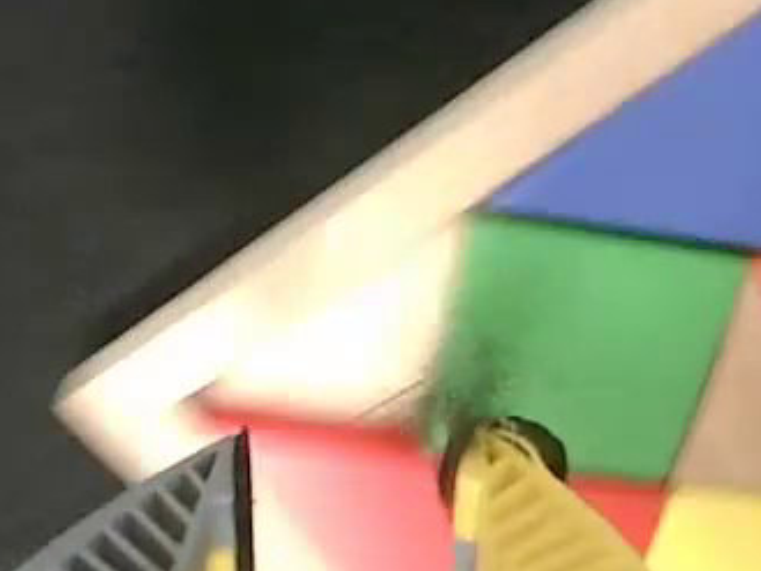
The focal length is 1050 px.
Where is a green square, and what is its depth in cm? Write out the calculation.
Location: (586, 334)
Endpoints: (448, 323), (707, 372)
Size in the image = √((707 - 448)² + (372 - 323)²) = 264 px
Actual size ≈ 3.4 cm
Distance = focal length × actual size / size in the image = 1050 × 3.4 / 264 = 13.5 cm
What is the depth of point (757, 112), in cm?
11.8
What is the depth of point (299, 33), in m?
0.118
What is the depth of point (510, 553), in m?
0.106
